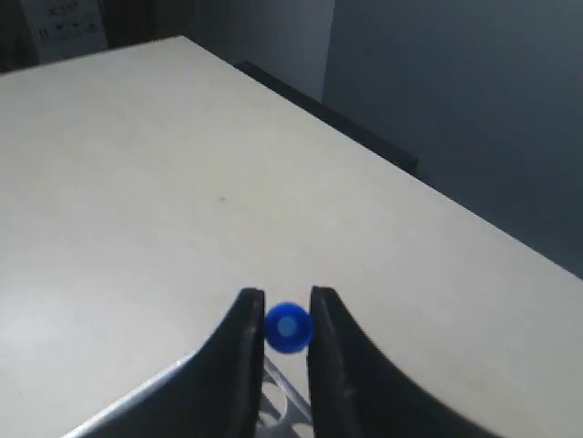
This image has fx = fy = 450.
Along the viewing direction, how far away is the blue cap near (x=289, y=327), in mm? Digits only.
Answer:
112
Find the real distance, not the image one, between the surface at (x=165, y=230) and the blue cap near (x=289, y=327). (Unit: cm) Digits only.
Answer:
33.1
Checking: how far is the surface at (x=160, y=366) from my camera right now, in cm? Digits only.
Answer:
31.8
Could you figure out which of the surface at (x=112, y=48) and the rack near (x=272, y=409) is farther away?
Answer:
surface at (x=112, y=48)
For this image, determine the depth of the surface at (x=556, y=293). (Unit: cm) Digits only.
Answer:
39.9
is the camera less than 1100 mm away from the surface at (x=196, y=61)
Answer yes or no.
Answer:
Yes.
